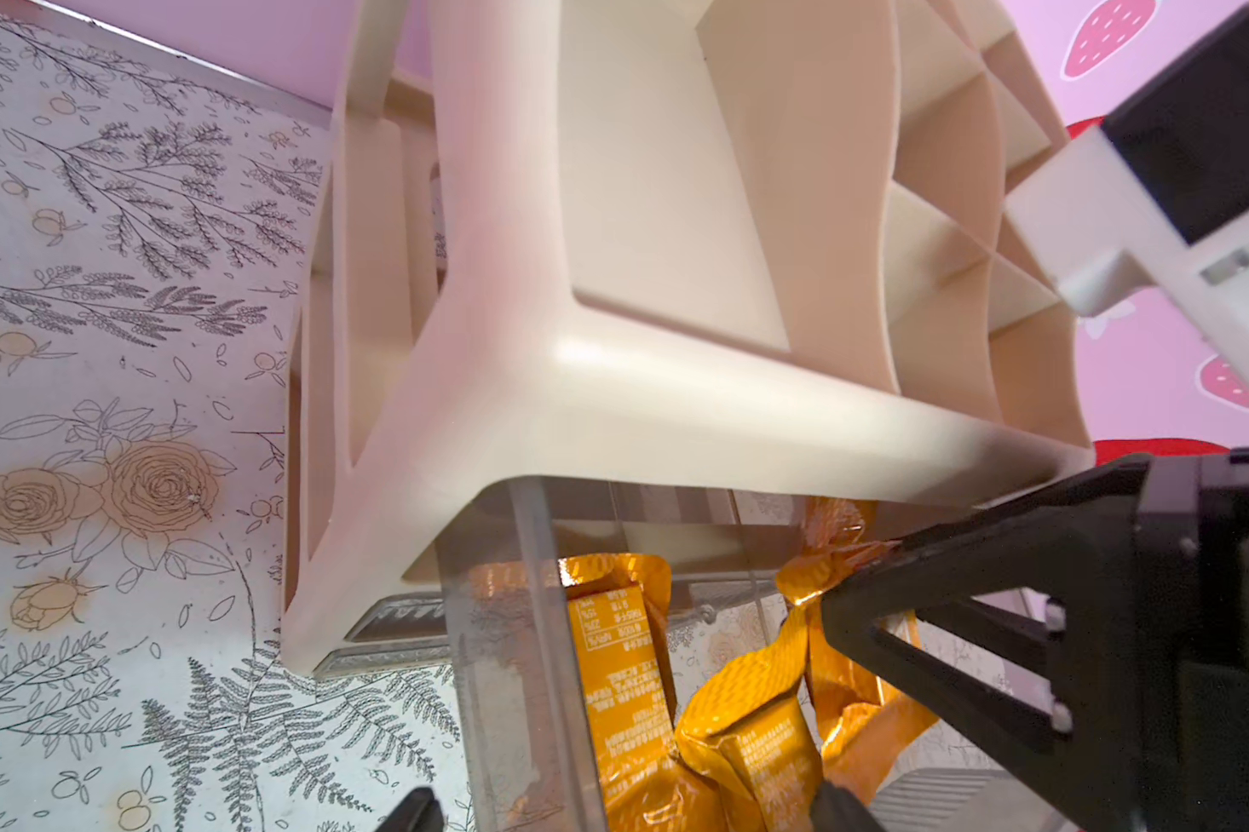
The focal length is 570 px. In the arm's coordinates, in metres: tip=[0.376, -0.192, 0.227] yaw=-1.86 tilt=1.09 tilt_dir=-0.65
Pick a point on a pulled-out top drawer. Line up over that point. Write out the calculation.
Pulled-out top drawer: at (539, 749)
Spot straight below the gripper: (370, 819)
Gap right in the image ≈ -0.013 m, after correcting for the viewing angle (in raw pixels, the point is right of the landing spot)
Gap up in the image ≈ 0.008 m
Image right, in the arm's axes = (cos(yaw), sin(yaw)) = (cos(-1.86), sin(-1.86)) = (-0.285, -0.958)
Image up, in the arm's axes = (-sin(yaw), cos(yaw)) = (0.958, -0.285)
Move = gap right * image right + gap up * image up = -0.013 * (-0.285, -0.958) + 0.008 * (0.958, -0.285) = (0.011, 0.010) m
Goal = tip + move = (0.376, -0.192) + (0.011, 0.010) = (0.387, -0.182) m
Length of the move = sqrt(0.011^2 + 0.010^2) = 0.015 m
Lined up to begin with (within 0.02 m)? 0.015 < 0.02, so yes
